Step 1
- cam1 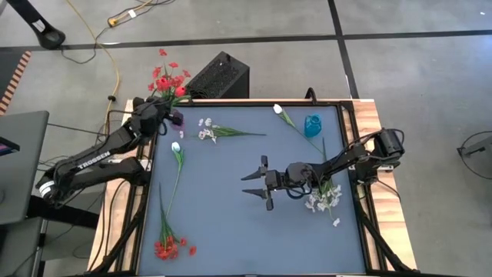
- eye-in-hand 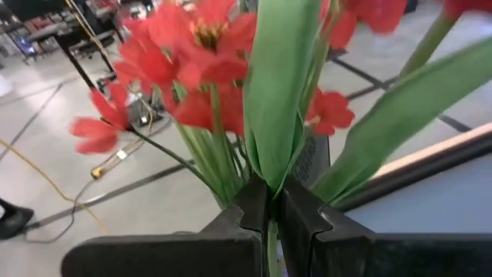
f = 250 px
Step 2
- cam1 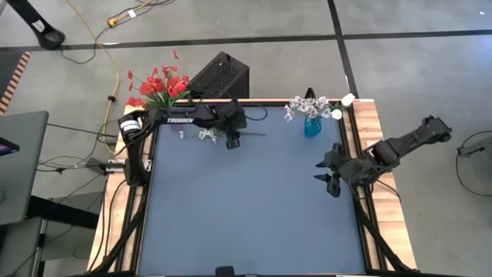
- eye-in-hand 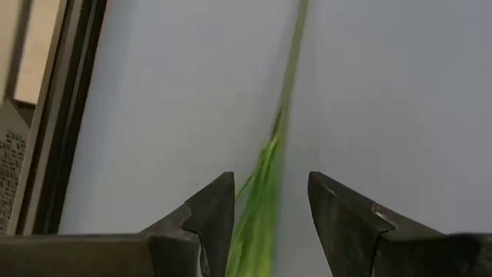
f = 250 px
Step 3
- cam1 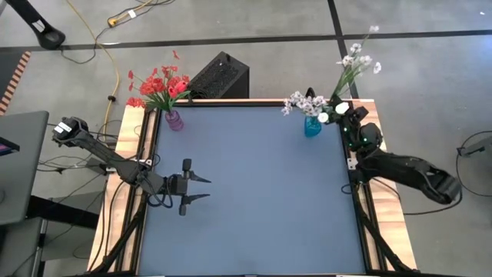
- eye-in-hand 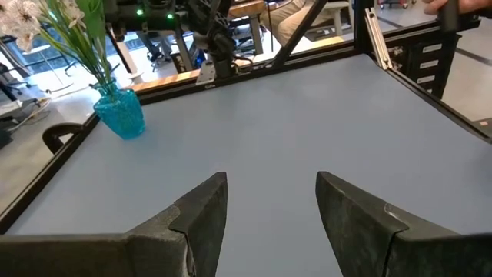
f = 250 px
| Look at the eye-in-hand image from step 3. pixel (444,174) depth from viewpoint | 0.30 m |
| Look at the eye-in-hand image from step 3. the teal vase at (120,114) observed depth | 0.51 m |
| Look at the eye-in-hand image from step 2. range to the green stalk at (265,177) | 0.15 m |
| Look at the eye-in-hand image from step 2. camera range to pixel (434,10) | 0.14 m |
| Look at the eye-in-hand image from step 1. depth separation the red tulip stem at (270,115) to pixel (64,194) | 1.92 m |
